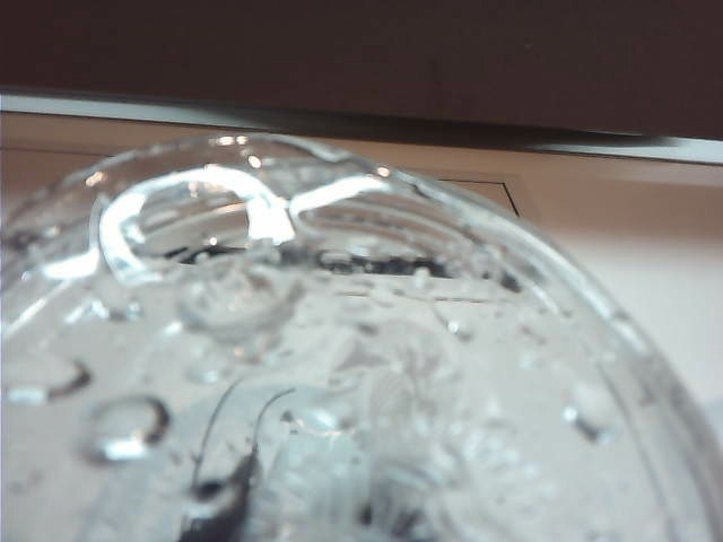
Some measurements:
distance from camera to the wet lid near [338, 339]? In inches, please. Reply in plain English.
The camera is 8 in from the wet lid near [338, 339].
